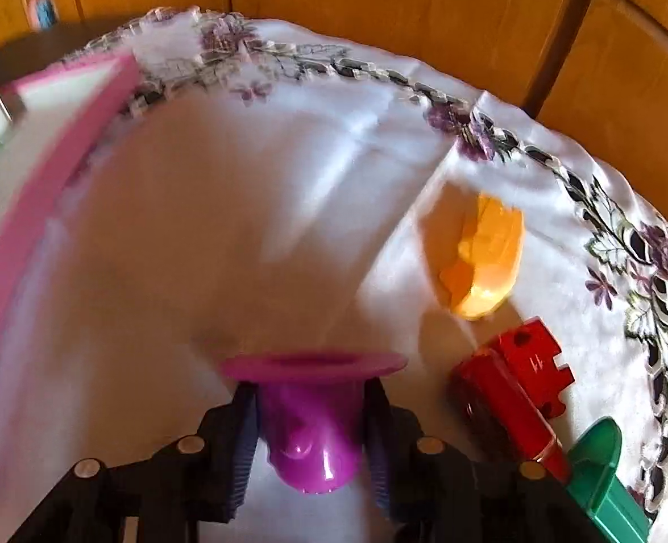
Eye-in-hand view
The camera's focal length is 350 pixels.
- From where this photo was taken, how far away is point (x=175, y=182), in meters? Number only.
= 0.163
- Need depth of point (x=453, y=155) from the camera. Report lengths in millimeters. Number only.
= 204
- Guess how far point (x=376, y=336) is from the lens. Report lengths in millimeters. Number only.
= 138
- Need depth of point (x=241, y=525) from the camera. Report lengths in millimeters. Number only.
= 93
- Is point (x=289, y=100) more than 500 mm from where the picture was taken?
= no
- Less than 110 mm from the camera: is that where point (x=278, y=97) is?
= no
